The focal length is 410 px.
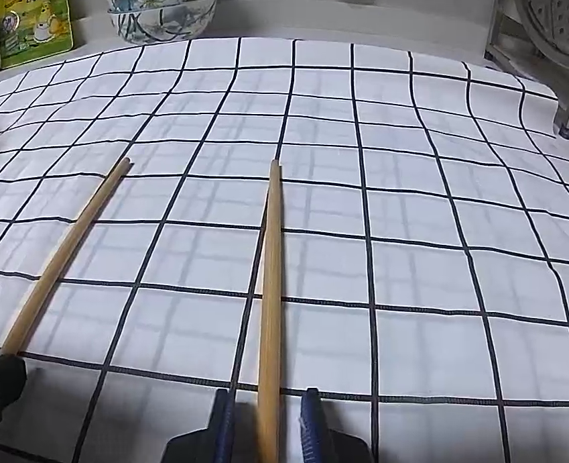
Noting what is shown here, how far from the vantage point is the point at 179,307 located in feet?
0.50

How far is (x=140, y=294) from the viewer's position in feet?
0.51

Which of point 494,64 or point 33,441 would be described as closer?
point 33,441

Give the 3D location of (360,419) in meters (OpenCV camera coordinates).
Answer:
(0.025, 0.058, 0.119)

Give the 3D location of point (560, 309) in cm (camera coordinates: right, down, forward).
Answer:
(12.6, 2.8, 15.4)

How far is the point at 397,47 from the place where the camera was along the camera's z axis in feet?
1.47

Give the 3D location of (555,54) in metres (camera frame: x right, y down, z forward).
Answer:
(0.260, -0.187, 0.311)

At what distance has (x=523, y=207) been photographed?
20.8 centimetres

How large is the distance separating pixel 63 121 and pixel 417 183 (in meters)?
0.26

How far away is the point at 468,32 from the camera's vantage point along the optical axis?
0.46 metres

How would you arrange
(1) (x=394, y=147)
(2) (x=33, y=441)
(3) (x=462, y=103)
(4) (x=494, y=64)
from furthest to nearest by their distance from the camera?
(4) (x=494, y=64) > (3) (x=462, y=103) > (1) (x=394, y=147) > (2) (x=33, y=441)

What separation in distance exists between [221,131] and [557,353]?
8.79 inches

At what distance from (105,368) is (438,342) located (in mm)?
123

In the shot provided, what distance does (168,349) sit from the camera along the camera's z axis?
0.14 m

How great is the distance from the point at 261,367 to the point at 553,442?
0.11 m

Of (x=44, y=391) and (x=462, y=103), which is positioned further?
(x=462, y=103)

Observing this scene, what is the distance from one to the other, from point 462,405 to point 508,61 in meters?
0.42

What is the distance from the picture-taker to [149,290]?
0.520 ft

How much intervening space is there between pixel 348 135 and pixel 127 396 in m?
0.20

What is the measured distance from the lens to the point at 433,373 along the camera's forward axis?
0.13 metres

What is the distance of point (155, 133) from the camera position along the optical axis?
25.8 centimetres

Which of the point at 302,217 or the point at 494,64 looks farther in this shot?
the point at 494,64

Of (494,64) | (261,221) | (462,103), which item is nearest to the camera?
(261,221)
